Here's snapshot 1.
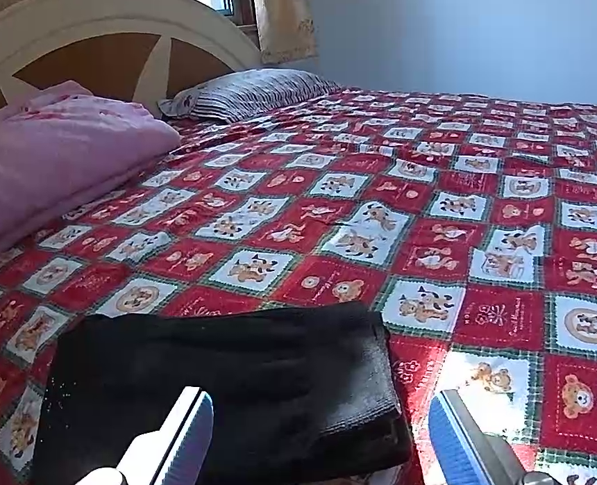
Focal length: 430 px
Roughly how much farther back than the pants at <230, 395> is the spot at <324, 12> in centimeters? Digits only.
201.6

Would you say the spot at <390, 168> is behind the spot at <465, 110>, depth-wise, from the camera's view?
no

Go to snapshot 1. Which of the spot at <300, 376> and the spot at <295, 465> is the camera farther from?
spot at <300, 376>

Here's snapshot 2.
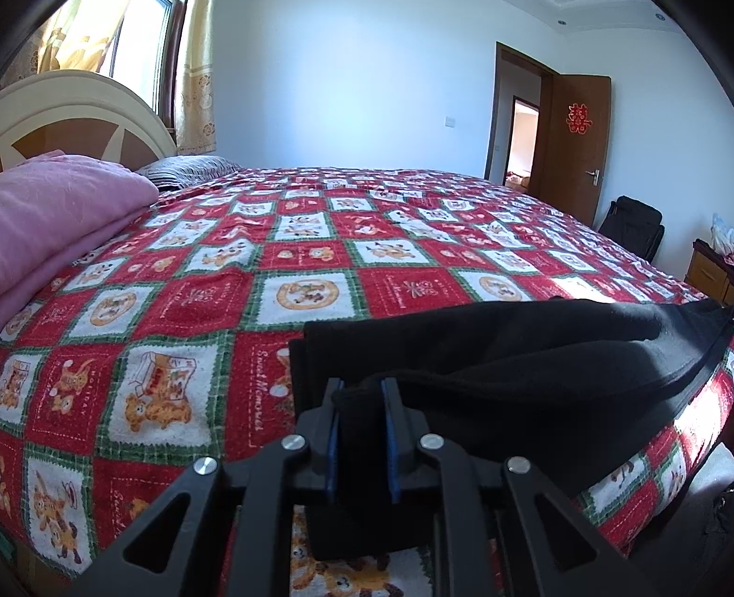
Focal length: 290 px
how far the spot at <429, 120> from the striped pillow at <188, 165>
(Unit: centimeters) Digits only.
203.2

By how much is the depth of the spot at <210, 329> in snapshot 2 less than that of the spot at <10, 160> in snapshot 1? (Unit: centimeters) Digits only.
45.9

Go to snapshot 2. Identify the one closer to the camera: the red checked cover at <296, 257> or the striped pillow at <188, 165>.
red checked cover

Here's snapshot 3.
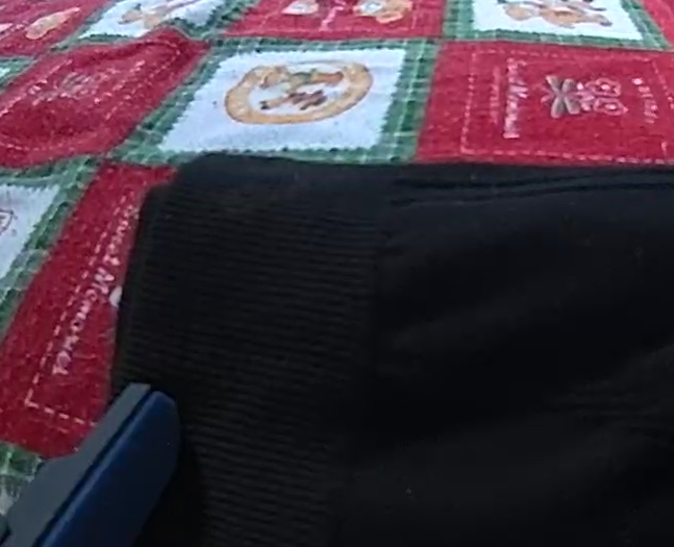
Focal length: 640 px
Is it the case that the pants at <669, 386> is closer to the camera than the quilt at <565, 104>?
yes

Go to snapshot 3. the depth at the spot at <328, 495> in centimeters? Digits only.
10.4

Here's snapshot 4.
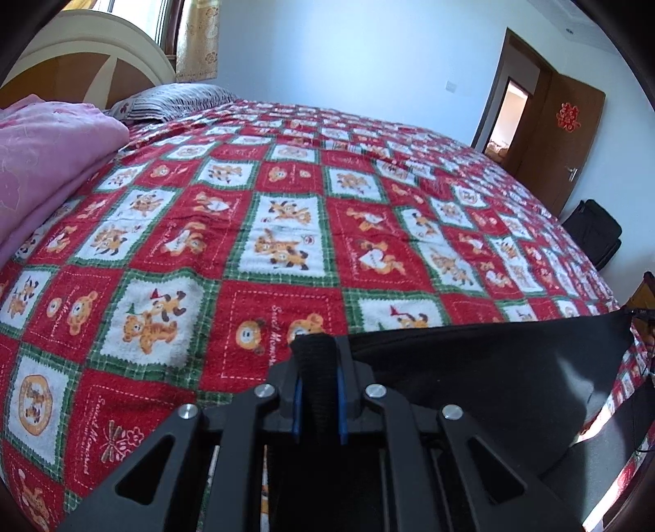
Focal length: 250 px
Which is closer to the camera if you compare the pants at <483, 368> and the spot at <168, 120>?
pants at <483, 368>

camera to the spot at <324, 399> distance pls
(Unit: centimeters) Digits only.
9.1

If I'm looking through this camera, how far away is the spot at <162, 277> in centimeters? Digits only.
17.6

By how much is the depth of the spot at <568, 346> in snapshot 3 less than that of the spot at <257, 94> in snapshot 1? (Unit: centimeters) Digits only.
123.9

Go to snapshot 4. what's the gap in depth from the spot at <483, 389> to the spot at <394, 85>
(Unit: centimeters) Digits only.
143.6

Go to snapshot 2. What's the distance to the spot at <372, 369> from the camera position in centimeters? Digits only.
15.4

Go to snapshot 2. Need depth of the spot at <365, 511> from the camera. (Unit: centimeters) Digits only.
9.2

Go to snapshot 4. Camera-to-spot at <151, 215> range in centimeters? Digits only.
23.1

